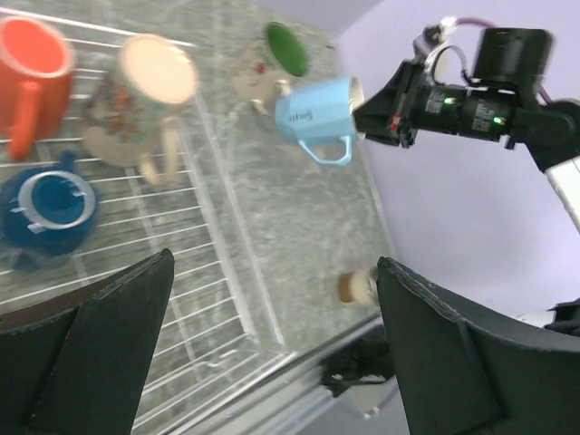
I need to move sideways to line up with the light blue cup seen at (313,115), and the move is 3 centimetres right.
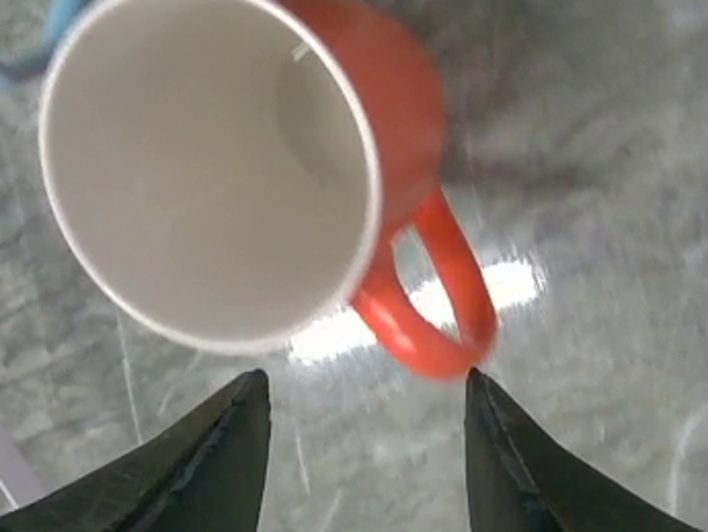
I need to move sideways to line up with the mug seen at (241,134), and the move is 4 centimetres left.
